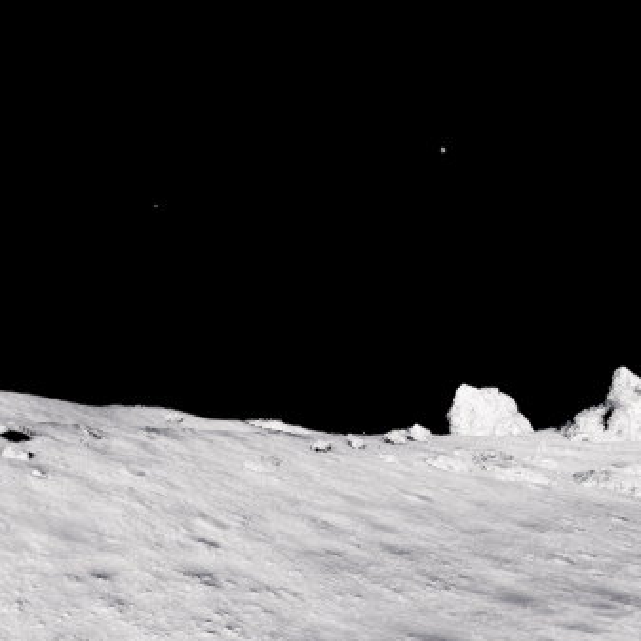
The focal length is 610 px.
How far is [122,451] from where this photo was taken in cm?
1372

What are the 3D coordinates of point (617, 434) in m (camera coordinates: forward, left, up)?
(21.69, -10.43, -4.27)

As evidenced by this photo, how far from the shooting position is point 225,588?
807cm

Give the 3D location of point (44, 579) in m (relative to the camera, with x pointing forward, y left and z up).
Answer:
(7.28, 3.59, -3.40)

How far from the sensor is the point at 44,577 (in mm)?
7328

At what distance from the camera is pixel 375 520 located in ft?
40.4

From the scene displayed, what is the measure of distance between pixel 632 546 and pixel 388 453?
23.1ft

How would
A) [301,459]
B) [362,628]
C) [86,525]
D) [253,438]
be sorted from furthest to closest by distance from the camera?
[253,438] → [301,459] → [86,525] → [362,628]

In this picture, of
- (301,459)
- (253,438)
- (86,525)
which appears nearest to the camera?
(86,525)

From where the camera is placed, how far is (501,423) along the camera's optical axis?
86.9ft

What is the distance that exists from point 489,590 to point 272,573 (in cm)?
380

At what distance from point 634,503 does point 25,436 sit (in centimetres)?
1535

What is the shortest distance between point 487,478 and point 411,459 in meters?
2.24

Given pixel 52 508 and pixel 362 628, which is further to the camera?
pixel 52 508

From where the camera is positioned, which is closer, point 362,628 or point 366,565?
point 362,628

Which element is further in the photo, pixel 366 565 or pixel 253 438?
pixel 253 438

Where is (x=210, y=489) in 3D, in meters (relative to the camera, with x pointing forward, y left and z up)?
(12.13, 2.31, -3.61)

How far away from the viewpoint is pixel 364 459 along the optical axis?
17.0m

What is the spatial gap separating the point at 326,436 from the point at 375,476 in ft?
14.6

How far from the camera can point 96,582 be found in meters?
7.47

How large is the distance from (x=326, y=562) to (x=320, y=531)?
1411 millimetres

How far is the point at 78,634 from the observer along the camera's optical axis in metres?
6.32

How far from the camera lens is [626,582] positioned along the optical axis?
35.4 ft
